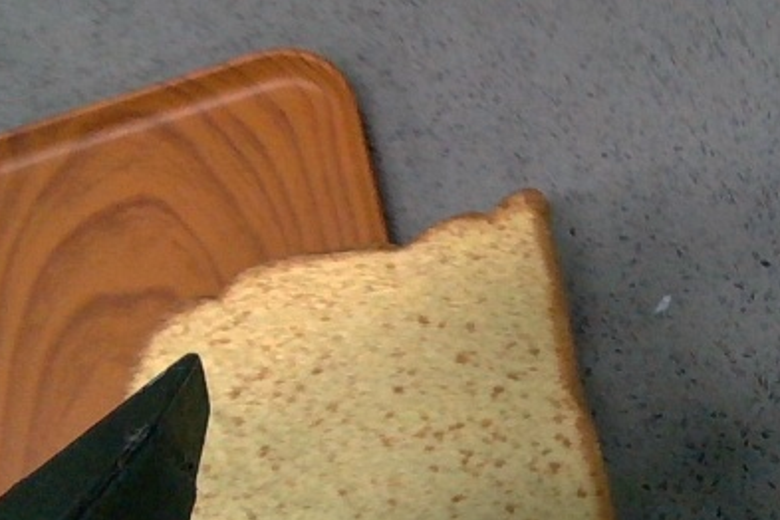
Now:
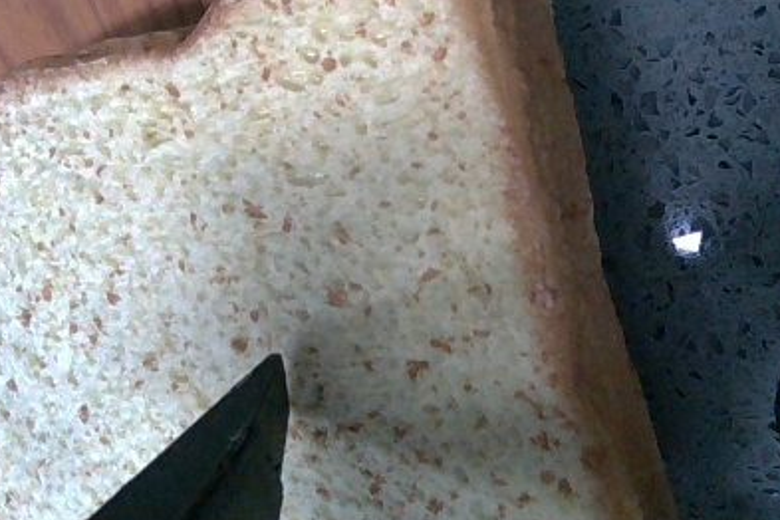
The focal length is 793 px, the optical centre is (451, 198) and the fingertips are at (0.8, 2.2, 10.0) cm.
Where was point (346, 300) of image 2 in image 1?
[466, 359]
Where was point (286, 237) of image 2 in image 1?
[439, 331]
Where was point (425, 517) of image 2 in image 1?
[493, 472]
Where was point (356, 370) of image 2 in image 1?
[465, 395]
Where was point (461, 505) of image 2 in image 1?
[513, 460]
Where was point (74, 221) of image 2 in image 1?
[302, 331]
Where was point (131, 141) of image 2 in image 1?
[358, 289]
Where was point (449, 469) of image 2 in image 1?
[509, 441]
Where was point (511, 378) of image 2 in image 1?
[545, 388]
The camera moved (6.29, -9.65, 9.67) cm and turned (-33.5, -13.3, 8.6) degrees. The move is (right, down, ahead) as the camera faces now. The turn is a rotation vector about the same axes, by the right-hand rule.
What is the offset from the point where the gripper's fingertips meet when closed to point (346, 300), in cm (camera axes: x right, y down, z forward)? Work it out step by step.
In image 1: (466, 359)
Lens distortion: small
Corrected for the turn = (466, 359) rotated by (33.5, 13.3, -8.6) degrees = (654, -146)
Parallax in y = -146 − 300 = -446 px
Pixels from centre = -146 − 198 = -344 px
Depth = (focal length × move down − pixels from centre × move ahead) ÷ parallax = (793 × (-9.65) − (-344) × 9.67) ÷ (-446) = (-7652.45 − (-3326.48)) ÷ (-446) = -4325.97 ÷ (-446) = 9.7 cm
Right of the camera = (x − centre x) × depth ÷ focal length = (346 − 451) × 9.7 ÷ 793 = -1.3 cm
Down from the camera = (y − centre y) × depth ÷ focal length = (300 − 198) × 9.7 ÷ 793 = 1.2 cm
Offset = (right, down, depth) − fingertips = (-1.3, 1.2, 9.7) − (0.8, 2.2, 10.0) = (-2.1, -1.0, -0.3) cm
If I closed now, would that point be between the fingertips? maybe
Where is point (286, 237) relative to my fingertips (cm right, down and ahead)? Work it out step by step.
In image 1: (439, 331)
Lens distortion: small
Corrected for the turn = (439, 331) rotated by (33.5, 13.3, -8.6) degrees = (621, -173)
Parallax in y = -173 − 237 = -410 px
Pixels from centre = -173 − 198 = -371 px
Depth = (focal length × move down − pixels from centre × move ahead) ÷ parallax = (793 × (-9.65) − (-371) × 9.67) ÷ (-410) = (-7652.45 − (-3587.57)) ÷ (-410) = -4064.88 ÷ (-410) = 9.9 cm
Right of the camera = (x − centre x) × depth ÷ focal length = (286 − 451) × 9.9 ÷ 793 = -2.1 cm
Down from the camera = (y − centre y) × depth ÷ focal length = (237 − 198) × 9.9 ÷ 793 = 0.5 cm
Offset = (right, down, depth) − fingertips = (-2.1, 0.5, 9.9) − (0.8, 2.2, 10.0) = (-2.9, -1.7, -0.1) cm
If I closed now, would that point be between the fingertips? maybe
